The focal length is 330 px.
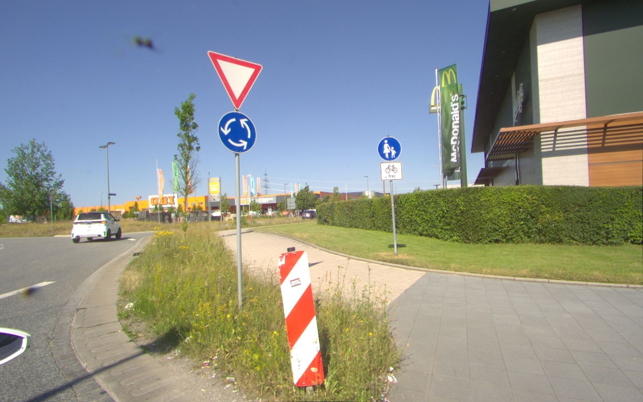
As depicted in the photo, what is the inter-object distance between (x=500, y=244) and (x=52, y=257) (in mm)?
13618

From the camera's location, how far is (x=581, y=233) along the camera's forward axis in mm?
8754

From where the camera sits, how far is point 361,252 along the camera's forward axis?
352 inches

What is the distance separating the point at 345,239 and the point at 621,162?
11.2 metres

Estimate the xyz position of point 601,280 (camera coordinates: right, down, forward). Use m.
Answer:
(4.56, 1.15, 5.36)

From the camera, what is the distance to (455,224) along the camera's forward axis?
10533 mm

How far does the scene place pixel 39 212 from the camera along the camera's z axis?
40.9 metres

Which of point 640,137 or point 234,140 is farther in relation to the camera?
point 640,137

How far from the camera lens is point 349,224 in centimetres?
1925

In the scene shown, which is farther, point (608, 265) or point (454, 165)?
point (454, 165)

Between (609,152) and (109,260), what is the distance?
18.1 meters

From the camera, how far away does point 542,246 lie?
8.88m

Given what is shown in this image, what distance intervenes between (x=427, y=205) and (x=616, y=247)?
5.19 metres

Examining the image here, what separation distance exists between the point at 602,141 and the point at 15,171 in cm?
5593

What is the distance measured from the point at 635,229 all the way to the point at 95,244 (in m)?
19.1

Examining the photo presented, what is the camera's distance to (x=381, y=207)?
1543 centimetres

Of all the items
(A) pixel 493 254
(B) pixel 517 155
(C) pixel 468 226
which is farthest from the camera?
(B) pixel 517 155

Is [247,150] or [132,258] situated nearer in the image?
[247,150]

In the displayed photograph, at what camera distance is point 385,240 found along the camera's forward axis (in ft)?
40.1

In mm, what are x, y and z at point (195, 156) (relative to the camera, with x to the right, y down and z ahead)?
(-5688, -2205, 14783)

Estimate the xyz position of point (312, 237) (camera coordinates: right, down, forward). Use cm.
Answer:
(-37, 120, 1351)

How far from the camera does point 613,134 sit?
13.0 metres

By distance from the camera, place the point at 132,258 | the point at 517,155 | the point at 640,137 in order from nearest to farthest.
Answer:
the point at 132,258, the point at 640,137, the point at 517,155
